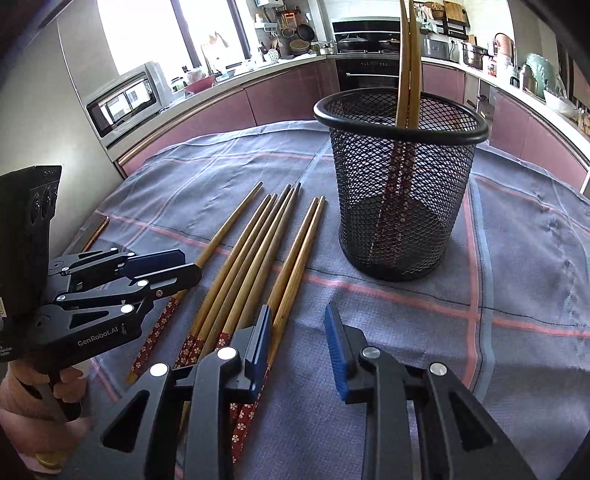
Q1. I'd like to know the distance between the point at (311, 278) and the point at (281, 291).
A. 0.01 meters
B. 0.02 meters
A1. B.

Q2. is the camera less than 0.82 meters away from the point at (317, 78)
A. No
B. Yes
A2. A.

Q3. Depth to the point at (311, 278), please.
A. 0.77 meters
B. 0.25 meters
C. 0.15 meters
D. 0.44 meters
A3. C.

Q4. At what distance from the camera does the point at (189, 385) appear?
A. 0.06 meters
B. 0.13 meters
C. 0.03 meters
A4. A.

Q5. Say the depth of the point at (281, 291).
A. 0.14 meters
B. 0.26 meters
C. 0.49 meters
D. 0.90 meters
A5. A.

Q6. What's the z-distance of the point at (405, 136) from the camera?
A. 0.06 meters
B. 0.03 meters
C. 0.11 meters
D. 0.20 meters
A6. A.

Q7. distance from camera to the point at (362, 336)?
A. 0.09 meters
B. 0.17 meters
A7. A.

